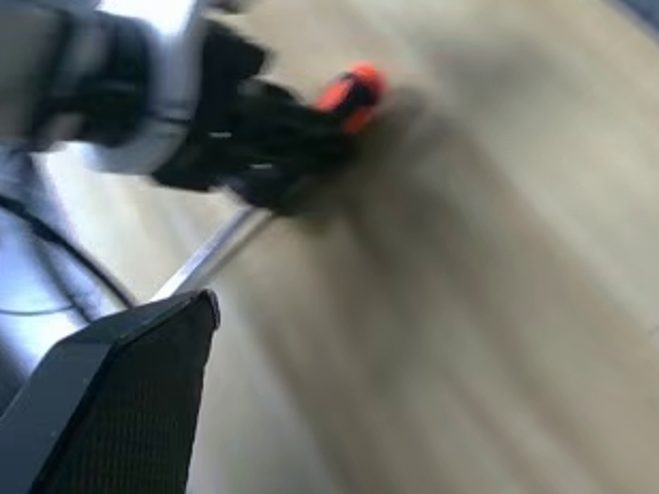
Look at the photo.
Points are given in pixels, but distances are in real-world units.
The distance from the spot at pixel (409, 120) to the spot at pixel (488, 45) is 5.9 cm.
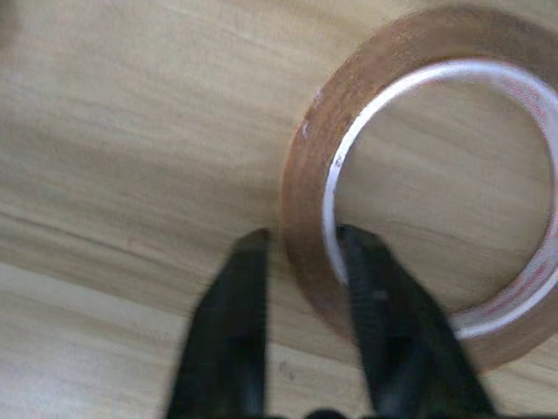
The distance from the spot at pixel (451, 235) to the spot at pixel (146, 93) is 11.1 cm.
